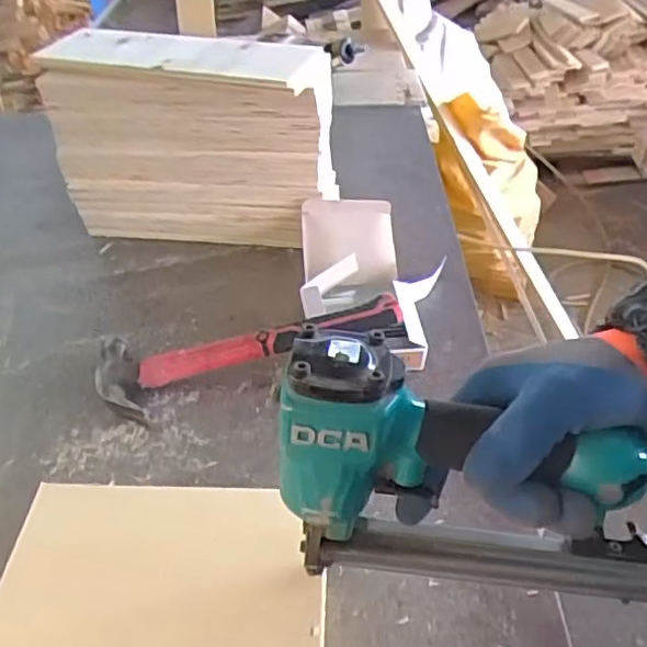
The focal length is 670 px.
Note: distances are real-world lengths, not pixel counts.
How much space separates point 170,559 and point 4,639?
0.10 metres

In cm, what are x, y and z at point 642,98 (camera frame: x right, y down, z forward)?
(118.3, -83.7, 247.6)

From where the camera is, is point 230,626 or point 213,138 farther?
point 213,138

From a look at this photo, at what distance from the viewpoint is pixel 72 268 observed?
0.90m

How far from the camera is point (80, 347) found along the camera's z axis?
0.78 meters

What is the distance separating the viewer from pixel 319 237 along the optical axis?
869mm

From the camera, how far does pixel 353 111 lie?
1.27 metres

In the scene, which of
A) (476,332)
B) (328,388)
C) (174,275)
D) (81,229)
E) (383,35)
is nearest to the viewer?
(328,388)

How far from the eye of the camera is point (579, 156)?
2.47m

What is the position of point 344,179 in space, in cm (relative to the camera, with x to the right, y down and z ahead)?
(3.4, -22.8, 105.5)

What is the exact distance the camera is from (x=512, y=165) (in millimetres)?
1775

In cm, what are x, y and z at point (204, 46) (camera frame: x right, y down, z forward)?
(-15.7, -36.5, 87.9)

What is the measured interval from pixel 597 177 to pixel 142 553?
246.3cm

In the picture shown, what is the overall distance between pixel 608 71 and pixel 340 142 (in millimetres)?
1773

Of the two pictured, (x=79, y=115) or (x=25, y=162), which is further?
(x=25, y=162)

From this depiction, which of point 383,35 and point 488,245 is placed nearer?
point 383,35

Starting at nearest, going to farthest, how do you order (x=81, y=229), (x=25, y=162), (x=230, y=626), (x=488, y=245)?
1. (x=230, y=626)
2. (x=81, y=229)
3. (x=25, y=162)
4. (x=488, y=245)

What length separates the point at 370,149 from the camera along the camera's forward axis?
113.2 cm

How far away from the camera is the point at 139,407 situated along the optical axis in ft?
2.20

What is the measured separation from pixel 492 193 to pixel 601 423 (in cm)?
147.6

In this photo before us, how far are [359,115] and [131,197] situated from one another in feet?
1.70

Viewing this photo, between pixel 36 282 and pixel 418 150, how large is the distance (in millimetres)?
634

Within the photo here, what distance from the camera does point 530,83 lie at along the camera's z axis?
2.43m
